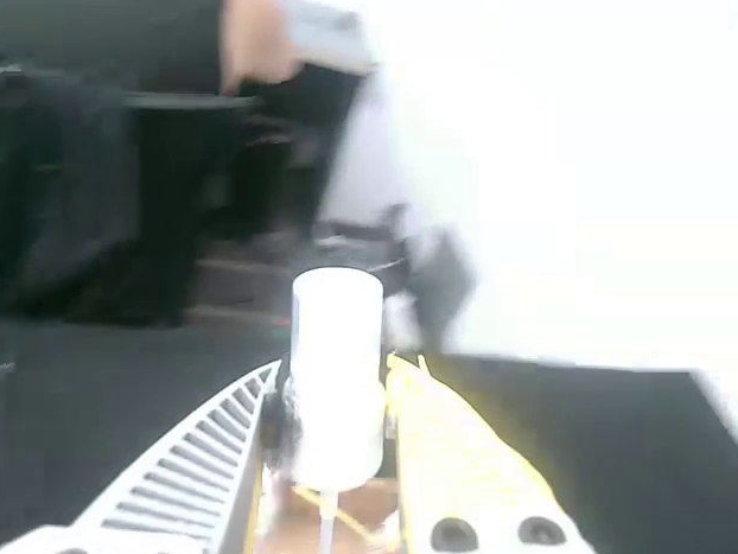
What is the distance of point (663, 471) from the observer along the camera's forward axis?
615 millimetres

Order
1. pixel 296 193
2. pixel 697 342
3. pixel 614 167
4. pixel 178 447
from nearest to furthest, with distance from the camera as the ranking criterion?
pixel 178 447 < pixel 697 342 < pixel 614 167 < pixel 296 193

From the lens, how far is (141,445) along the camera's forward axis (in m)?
0.45

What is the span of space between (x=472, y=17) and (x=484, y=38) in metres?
0.10

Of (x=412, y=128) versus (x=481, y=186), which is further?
(x=412, y=128)

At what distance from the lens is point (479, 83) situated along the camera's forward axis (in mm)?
1448

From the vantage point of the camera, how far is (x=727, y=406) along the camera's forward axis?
770 millimetres

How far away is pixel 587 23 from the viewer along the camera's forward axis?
107.4 cm

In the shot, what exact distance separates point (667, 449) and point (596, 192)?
1.756 ft

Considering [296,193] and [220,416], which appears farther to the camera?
[296,193]

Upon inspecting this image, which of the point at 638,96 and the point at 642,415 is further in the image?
the point at 638,96

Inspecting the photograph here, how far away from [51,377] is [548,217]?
98.3 centimetres

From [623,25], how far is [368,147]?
1093 millimetres

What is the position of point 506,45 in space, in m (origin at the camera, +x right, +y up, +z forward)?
(0.338, 0.572, 1.343)

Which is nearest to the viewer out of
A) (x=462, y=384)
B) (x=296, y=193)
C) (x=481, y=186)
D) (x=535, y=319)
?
(x=462, y=384)

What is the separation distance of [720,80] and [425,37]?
107.1cm

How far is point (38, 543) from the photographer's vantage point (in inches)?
2.58

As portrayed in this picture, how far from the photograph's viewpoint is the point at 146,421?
46.3cm

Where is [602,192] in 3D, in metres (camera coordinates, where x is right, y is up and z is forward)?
(0.433, 0.157, 1.019)

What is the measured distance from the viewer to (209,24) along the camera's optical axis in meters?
0.70

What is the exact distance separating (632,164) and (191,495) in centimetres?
102.1

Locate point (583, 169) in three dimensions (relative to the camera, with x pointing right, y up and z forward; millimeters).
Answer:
(419, 212, 1072)

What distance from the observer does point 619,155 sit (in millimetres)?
984
